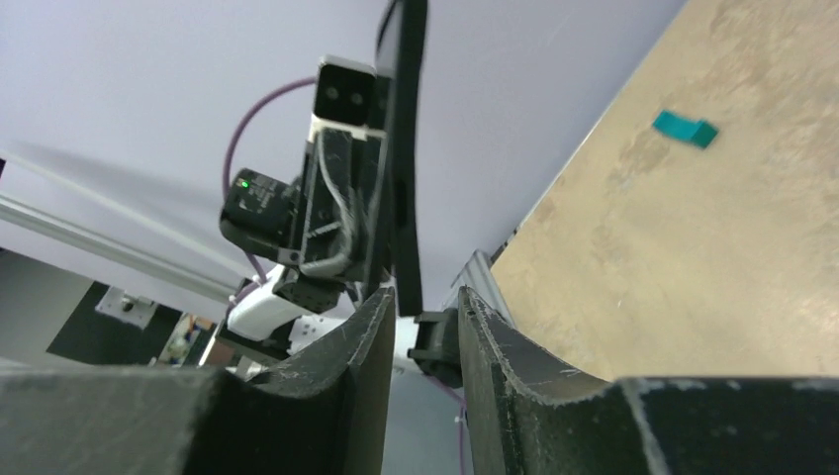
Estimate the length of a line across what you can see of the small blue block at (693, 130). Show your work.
Real span ≈ 7.4 cm
Endpoints: (657, 118), (714, 138)
Span in pixels = √((714 - 657)² + (138 - 118)²) = 60 px
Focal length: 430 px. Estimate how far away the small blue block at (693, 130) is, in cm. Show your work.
Depth = focal length × real span / span in pixels = 430 × 7.4 / 60 = 53.0 cm
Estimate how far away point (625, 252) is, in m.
0.517
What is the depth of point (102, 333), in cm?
106.3
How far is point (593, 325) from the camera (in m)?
0.515
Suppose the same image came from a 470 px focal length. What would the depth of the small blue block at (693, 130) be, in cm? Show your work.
Depth = focal length × real span / span in pixels = 470 × 7.4 / 60 = 58.0 cm
